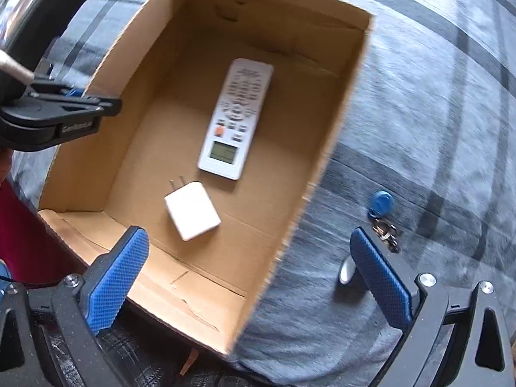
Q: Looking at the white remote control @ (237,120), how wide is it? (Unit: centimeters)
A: approx. 4.9 cm
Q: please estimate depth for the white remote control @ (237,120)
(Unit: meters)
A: approx. 0.255 m
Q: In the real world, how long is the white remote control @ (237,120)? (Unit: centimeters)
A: approx. 13.3 cm
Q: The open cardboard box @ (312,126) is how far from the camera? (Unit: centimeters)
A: approx. 26.4 cm
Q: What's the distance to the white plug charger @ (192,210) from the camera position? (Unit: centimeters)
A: approx. 23.5 cm
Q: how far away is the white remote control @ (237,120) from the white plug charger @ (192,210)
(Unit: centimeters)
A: approx. 10.3 cm
